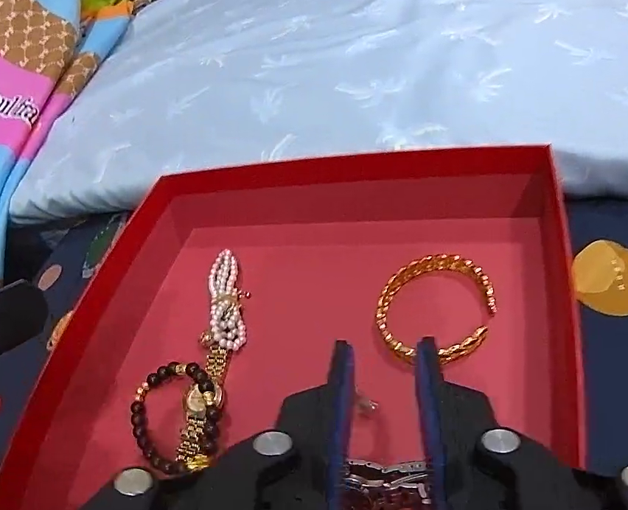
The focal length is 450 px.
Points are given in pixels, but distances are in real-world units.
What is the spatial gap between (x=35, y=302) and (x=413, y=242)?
189mm

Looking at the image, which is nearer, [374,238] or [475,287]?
[475,287]

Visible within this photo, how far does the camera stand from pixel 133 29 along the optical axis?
27.17 inches

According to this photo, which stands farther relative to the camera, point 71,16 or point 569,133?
point 71,16

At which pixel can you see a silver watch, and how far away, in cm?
(382, 489), 15.4 cm

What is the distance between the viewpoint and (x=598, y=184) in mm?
215

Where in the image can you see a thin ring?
(365, 404)

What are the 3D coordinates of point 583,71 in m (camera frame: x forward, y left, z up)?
(0.258, -0.183, 0.129)

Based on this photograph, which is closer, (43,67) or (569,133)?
(569,133)

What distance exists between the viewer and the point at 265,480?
0.072 metres

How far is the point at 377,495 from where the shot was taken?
0.154 metres

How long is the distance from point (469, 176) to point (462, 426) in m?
0.167

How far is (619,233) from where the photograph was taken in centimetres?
20.4

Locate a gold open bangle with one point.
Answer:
(433, 312)

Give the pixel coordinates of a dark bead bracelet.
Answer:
[140, 411]

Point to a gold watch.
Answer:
[202,411]

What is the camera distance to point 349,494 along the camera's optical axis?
0.154m

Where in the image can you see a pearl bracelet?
(225, 295)

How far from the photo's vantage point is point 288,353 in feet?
0.741

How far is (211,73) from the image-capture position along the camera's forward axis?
420mm

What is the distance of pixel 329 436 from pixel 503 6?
0.429 meters

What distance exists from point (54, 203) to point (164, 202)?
0.533 feet

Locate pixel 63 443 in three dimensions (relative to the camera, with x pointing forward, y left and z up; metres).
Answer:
(0.207, 0.140, -0.101)
